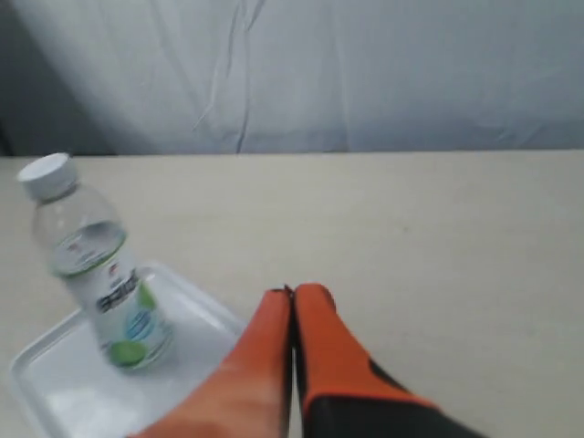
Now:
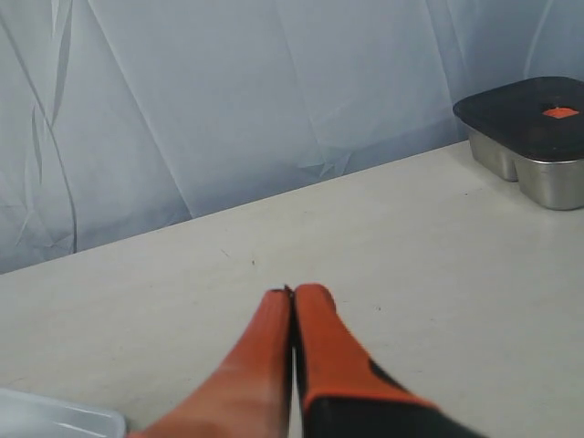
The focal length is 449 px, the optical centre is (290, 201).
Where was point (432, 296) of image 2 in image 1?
out of view
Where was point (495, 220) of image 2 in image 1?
out of view
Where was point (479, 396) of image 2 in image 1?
out of view
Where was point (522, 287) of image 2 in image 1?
out of view
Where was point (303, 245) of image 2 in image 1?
[463, 225]
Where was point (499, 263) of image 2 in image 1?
out of view
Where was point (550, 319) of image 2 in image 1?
out of view
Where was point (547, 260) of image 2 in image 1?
out of view
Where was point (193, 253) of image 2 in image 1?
[351, 196]
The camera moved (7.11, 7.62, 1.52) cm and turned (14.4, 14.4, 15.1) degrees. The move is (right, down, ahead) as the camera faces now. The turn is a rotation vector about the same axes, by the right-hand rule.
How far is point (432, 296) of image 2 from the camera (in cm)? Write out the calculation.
Same point in image 1: out of view, so can't triangulate
Depth ~ 41.1 cm
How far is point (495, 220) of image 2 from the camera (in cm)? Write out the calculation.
Same point in image 1: out of view, so can't triangulate
Depth ~ 49.5 cm
